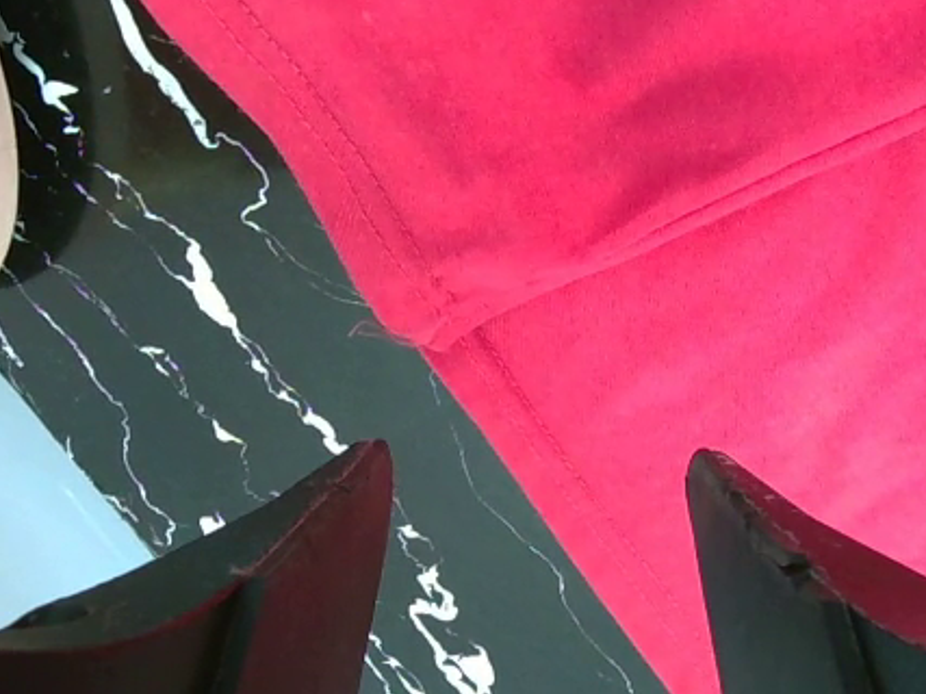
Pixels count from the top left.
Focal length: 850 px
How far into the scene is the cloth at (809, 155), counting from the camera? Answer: 18 cm
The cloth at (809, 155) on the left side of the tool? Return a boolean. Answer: false
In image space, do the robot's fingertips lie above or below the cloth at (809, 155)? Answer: below
